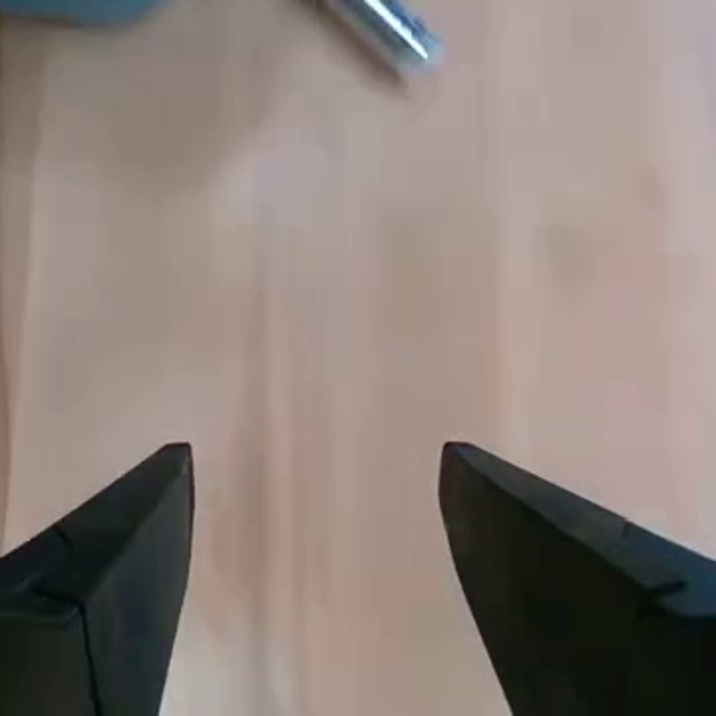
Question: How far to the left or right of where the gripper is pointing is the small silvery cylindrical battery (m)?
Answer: 0.026 m to the right

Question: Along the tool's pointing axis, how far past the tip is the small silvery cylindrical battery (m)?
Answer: 0.112 m

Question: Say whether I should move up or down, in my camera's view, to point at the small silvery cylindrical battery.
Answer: Up

